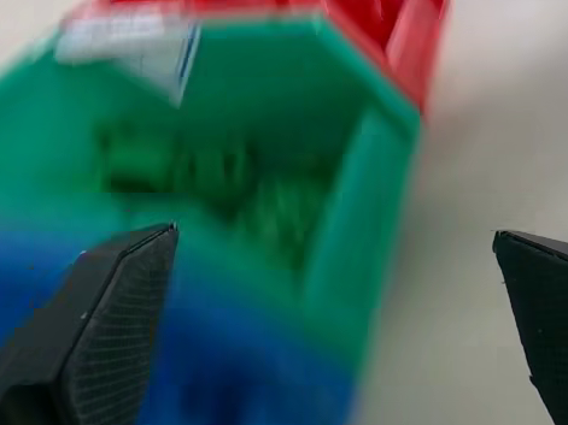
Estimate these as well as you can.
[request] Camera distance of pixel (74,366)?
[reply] Estimated at 5.8 cm.
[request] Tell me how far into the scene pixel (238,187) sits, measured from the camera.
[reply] It's 21.9 cm away.
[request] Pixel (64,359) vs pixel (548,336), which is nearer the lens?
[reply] Pixel (64,359).
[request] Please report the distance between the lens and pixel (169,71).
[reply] The camera is 22.2 cm from pixel (169,71).
